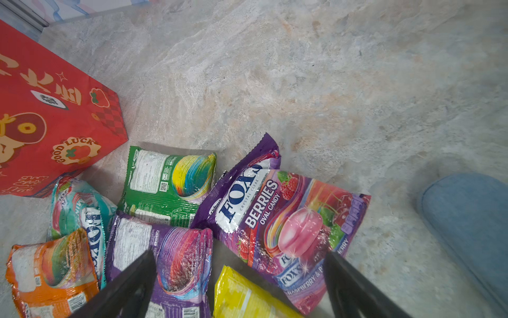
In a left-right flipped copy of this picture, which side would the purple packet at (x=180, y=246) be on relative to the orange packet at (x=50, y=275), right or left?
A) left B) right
A)
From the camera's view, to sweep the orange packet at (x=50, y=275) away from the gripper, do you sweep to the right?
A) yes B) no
B)
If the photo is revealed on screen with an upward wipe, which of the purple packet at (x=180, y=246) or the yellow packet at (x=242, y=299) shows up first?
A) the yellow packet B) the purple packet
A)
